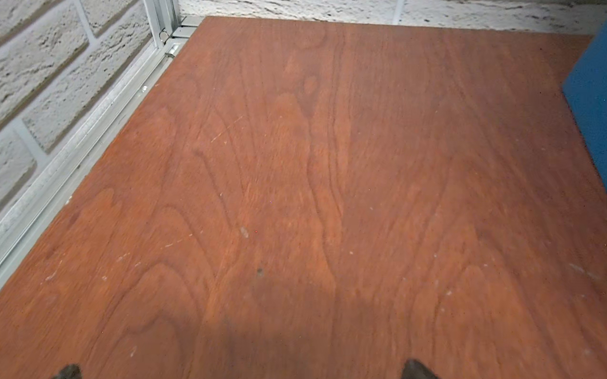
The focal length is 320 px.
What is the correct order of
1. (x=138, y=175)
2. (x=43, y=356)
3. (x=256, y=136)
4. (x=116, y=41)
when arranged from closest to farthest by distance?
(x=43, y=356), (x=138, y=175), (x=256, y=136), (x=116, y=41)

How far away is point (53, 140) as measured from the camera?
0.861 ft

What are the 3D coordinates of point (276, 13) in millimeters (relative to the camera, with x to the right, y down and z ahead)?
(-37, -204, 396)

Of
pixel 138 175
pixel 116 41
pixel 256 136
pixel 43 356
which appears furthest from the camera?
pixel 116 41

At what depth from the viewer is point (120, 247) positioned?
18.6cm

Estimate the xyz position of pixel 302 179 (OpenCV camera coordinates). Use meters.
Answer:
(-0.003, -0.006, 0.227)

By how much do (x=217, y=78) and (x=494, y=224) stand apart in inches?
9.69

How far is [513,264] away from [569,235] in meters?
0.040

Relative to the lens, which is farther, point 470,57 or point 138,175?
point 470,57

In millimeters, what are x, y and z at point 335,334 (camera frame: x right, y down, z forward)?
(14, 68, 166)

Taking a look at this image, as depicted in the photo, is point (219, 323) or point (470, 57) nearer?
point (219, 323)

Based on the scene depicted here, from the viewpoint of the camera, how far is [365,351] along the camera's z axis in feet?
0.536

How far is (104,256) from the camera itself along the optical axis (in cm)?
18.2

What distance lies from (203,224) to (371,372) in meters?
0.120

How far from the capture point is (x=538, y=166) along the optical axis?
0.244m

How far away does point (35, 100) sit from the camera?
0.773 feet

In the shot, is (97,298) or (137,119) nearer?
(97,298)

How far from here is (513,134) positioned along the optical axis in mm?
263

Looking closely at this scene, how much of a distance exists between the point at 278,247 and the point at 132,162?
135mm

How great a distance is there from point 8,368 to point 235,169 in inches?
6.64

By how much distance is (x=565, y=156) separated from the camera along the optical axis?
251mm

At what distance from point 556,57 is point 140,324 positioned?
1.270ft

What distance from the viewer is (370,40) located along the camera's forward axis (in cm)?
34.1
